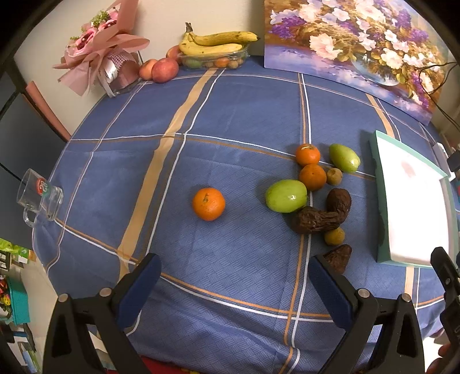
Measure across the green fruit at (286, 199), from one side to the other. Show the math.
Actual span ~ 3.7 cm
Edges: (286, 179), (286, 212)
Apparent span = 212 - 179 = 33 px
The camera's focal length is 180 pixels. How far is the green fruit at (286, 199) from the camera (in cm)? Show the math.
Distance from the camera = focal length * actual span / apparent span = 180 * 3.7 / 33 = 20.2 cm
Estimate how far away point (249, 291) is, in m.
0.178
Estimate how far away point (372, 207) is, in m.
0.199
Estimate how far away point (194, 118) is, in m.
0.283
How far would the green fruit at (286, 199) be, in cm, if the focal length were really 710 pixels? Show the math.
Distance from the camera = focal length * actual span / apparent span = 710 * 3.7 / 33 = 79.6 cm
